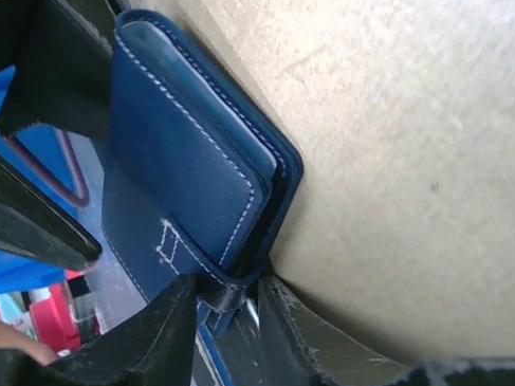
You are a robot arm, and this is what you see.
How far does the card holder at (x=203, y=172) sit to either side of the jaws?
0.6 centimetres to the left or so.
